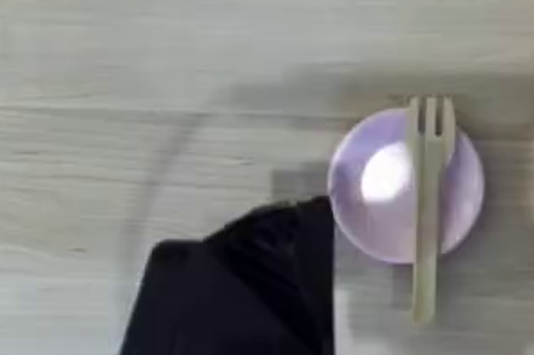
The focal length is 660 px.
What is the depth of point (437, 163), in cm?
33.0
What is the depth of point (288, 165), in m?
0.35
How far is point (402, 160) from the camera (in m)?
0.34
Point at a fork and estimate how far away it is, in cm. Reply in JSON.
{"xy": [429, 203], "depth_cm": 33.2}
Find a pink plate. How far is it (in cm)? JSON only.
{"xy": [377, 187], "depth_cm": 34.4}
